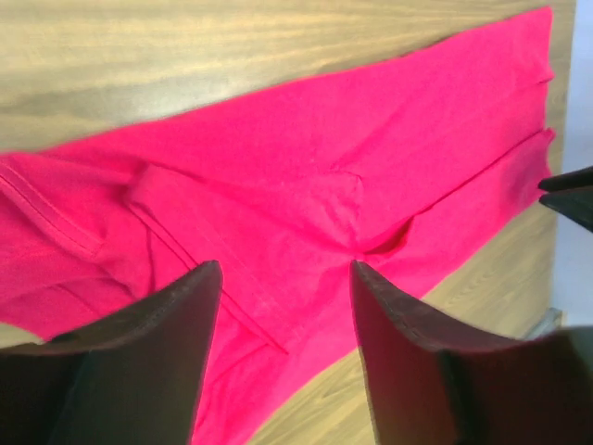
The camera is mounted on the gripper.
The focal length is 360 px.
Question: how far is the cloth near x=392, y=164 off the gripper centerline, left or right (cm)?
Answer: 9.5 centimeters right.

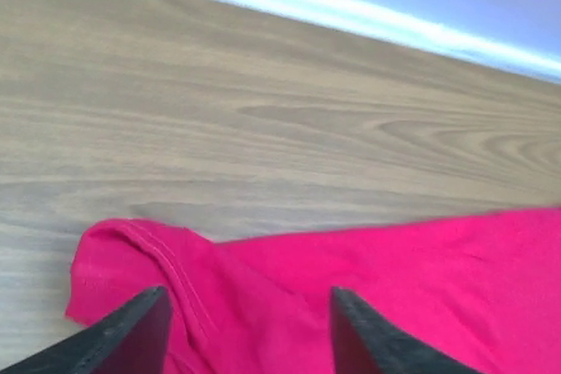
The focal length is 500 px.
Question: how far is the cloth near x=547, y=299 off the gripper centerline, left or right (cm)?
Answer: 22.0 centimeters right.

